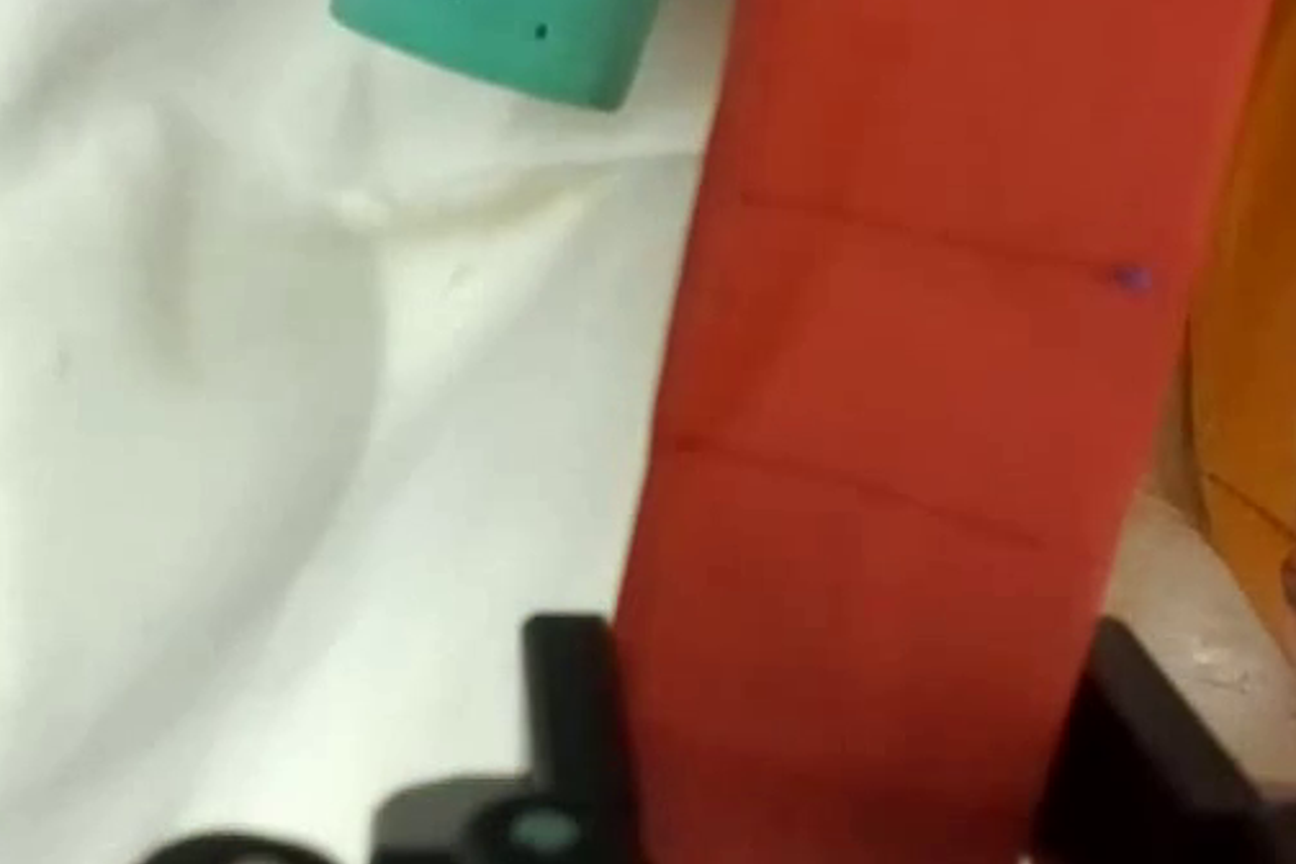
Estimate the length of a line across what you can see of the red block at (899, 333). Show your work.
True size: about 3.7 cm
Endpoints: (683, 282), (1163, 397)
Apparent size = sqrt((1163 - 683)^2 + (397 - 282)^2) = 494 px
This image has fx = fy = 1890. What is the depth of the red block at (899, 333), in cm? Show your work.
Depth = focal length * true size / apparent size = 1890 * 3.7 / 494 = 14.2 cm
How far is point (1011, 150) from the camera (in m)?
0.138
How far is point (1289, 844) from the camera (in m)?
0.125
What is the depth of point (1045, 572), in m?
0.147
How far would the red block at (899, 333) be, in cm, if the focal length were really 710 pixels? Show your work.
Depth = focal length * true size / apparent size = 710 * 3.7 / 494 = 5.3 cm
